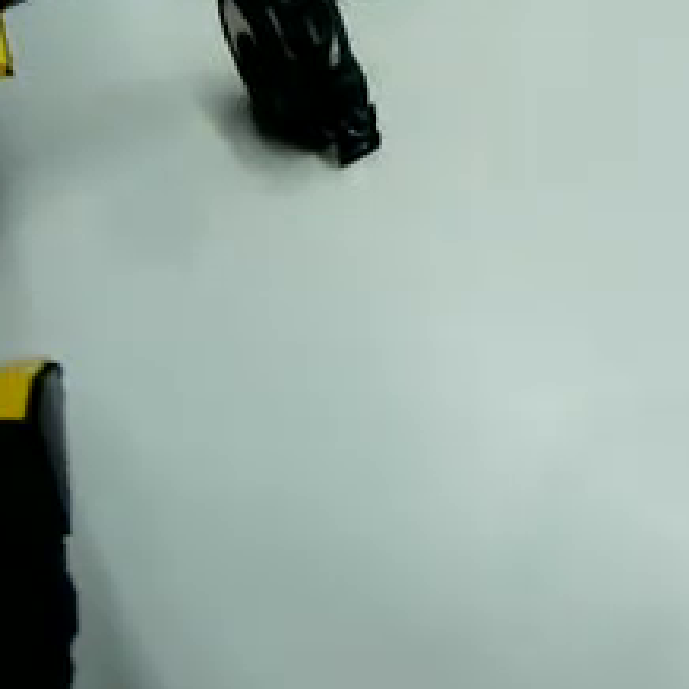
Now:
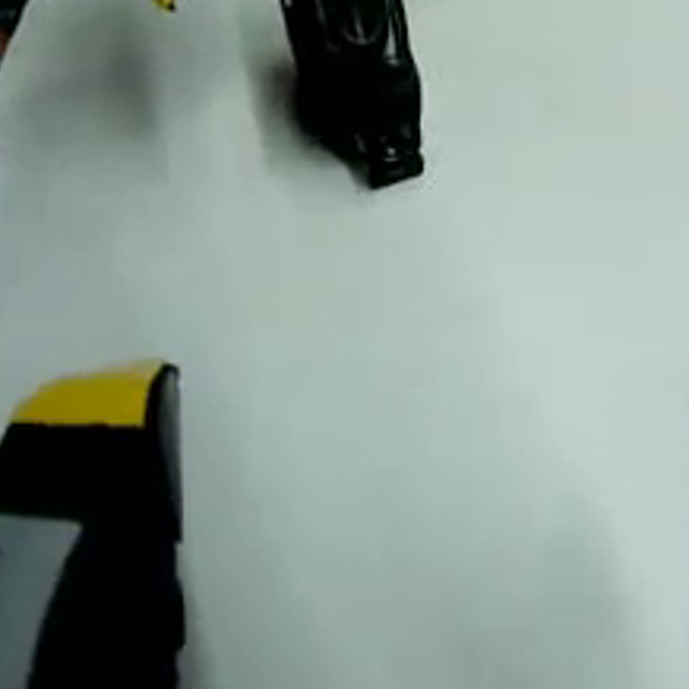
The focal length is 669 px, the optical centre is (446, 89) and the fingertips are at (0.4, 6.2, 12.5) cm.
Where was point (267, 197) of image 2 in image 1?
[252, 190]
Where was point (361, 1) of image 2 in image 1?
[310, 10]
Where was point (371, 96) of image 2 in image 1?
[324, 91]
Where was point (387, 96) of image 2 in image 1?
[338, 88]
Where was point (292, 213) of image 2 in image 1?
[273, 202]
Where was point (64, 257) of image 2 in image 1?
[84, 275]
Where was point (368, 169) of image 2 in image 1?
[336, 149]
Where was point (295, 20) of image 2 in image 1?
[245, 43]
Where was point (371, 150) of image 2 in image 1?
[336, 133]
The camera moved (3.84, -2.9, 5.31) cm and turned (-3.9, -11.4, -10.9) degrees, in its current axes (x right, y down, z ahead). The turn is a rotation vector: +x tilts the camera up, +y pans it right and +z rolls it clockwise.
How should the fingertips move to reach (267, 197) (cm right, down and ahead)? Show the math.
Same point in image 1: (252, 190)
Lens distortion: small
With the camera's turn undone = (252, 190) rotated by (3.9, 11.4, 10.9) degrees = (380, 117)
Parallax in x = 380 - 267 = 113 px
Pixels from centre = 380 - 446 = -66 px
Depth = (focal length * move right - pixels from centre * move ahead) / parallax = (669 * 3.84 - (-66) * 5.31) / 113 = (2568.96 - (-350.46)) / 113 = 2919.42 / 113 = 25.8 cm
Right of the camera ~ -7.2 cm
Down from the camera ~ 4.3 cm
From the fingertips = (right, down, depth) - fingertips = (-7.2, 4.3, 25.8) - (0.4, 6.2, 12.5) = (-7.6, -1.9, 13.3) cm
Is that point where the fingertips would close? no
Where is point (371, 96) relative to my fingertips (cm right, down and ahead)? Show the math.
Same point in image 1: (324, 91)
Lens distortion: small
With the camera's turn undone = (324, 91) rotated by (3.9, 11.4, 10.9) degrees = (464, 36)
Parallax in x = 464 - 371 = 93 px
Pixels from centre = 464 - 446 = 18 px
Depth = (focal length * move right - pixels from centre * move ahead) / parallax = (669 * 3.84 - 18 * 5.31) / 93 = (2568.96 - 95.58) / 93 = 2473.38 / 93 = 26.6 cm
Right of the camera = (x - centre x) * depth / focal length = (371 - 446) * 26.6 / 669 = -3.0 cm
Down from the camera = (y - centre y) * depth / focal length = (96 - 89) * 26.6 / 669 = 0.3 cm
From the fingertips = (right, down, depth) - fingertips = (-3.0, 0.3, 26.6) - (0.4, 6.2, 12.5) = (-3.4, -5.9, 14.1) cm
Is that point where the fingertips would close? no
